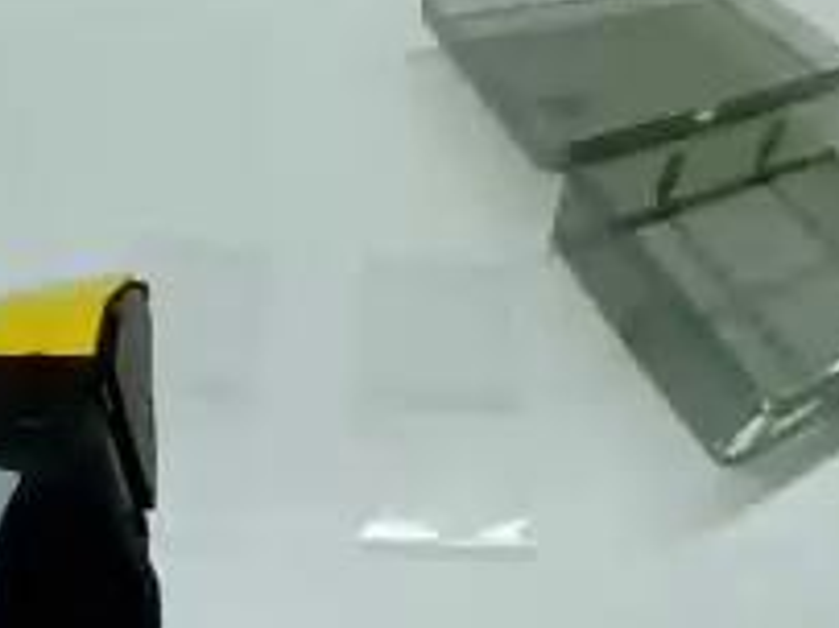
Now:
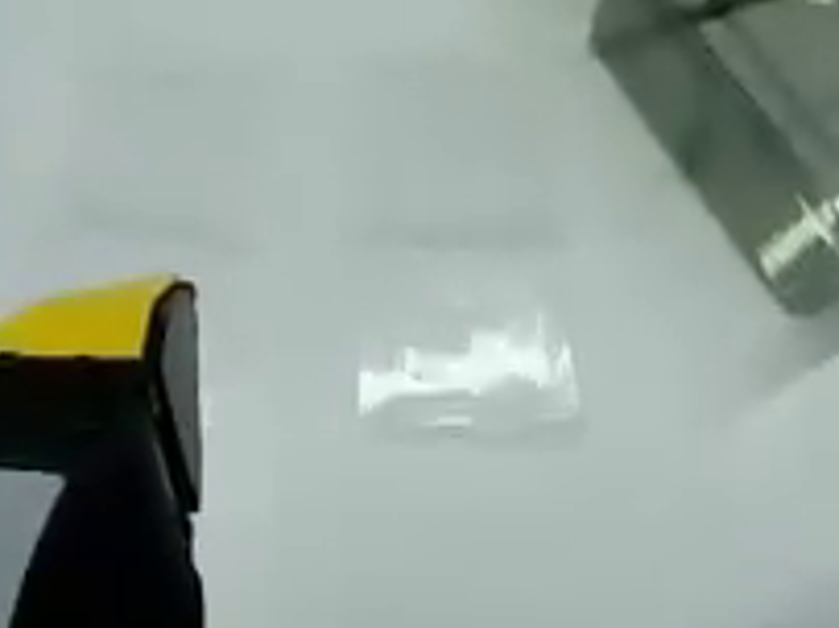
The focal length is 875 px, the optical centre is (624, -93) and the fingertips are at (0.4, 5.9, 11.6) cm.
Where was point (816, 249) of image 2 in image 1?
[749, 413]
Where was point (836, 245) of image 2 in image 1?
[768, 409]
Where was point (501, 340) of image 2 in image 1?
[466, 492]
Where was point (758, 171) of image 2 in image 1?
[695, 349]
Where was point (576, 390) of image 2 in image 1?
[532, 533]
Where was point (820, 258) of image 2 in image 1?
[752, 420]
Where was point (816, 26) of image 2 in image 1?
[756, 224]
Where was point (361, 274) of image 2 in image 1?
[340, 435]
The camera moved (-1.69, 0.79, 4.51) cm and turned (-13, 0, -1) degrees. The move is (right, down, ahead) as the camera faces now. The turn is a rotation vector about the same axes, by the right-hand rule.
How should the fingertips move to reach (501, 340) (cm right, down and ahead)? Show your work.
In image 1: (466, 492)
Lens distortion: too large to triangulate
Depth ≈ 19.0 cm
Right of the camera ≈ -2.9 cm
Down from the camera ≈ 10.4 cm
Offset = (right, down, depth) - fingertips = (-2.9, 10.4, 19.0) - (0.4, 5.9, 11.6) = (-3.3, 4.5, 7.4) cm
Between the fingers? no
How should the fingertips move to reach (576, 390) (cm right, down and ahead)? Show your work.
In image 1: (532, 533)
Lens distortion: too large to triangulate
Depth ≈ 18.5 cm
Right of the camera ≈ -1.1 cm
Down from the camera ≈ 11.5 cm
Offset = (right, down, depth) - fingertips = (-1.1, 11.5, 18.5) - (0.4, 5.9, 11.6) = (-1.5, 5.6, 6.9) cm
Between the fingers? no
